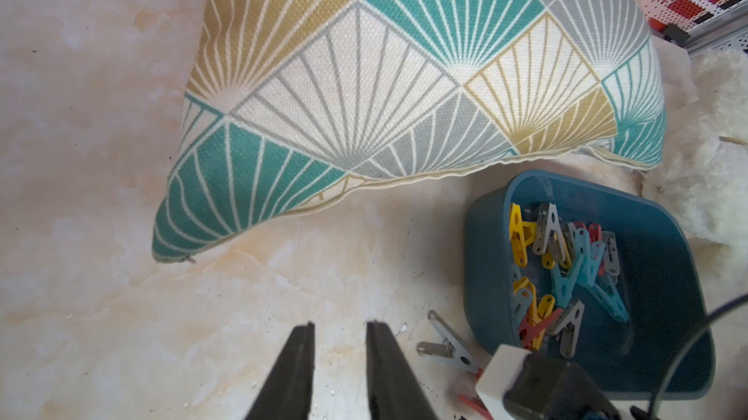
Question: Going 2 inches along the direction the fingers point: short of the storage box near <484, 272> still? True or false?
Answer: True

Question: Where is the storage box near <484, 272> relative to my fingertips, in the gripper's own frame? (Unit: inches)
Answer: Move the gripper 4.9 inches right, 3.8 inches down and 4.9 inches forward.

